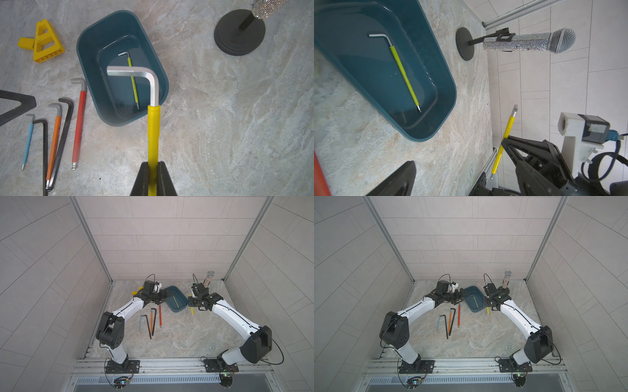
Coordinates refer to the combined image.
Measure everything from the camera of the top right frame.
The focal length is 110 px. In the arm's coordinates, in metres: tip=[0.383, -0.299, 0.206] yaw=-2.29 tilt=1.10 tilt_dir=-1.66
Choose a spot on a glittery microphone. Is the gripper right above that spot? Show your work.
Glittery microphone: pixel (517, 42)
Spot straight below the gripper: (377, 138)
Gap right in the picture ≈ 0.228 m
Gap up in the picture ≈ 0.218 m
Picture right, in the arm's axes = (cos(yaw), sin(yaw)) = (cos(-2.29), sin(-2.29)) = (-0.659, -0.752)
Picture up, in the arm's axes = (-sin(yaw), cos(yaw)) = (0.752, -0.659)
Move = gap right × picture right + gap up × picture up = 0.228 × (-0.659, -0.752) + 0.218 × (0.752, -0.659) = (0.014, -0.315) m
Target = tip + move = (0.383, -0.299) + (0.014, -0.315) = (0.397, -0.614) m
Distance to move = √(0.014² + (-0.315)²) = 0.315 m
Lined up (within 0.02 m)? 0.315 ≥ 0.02, so no
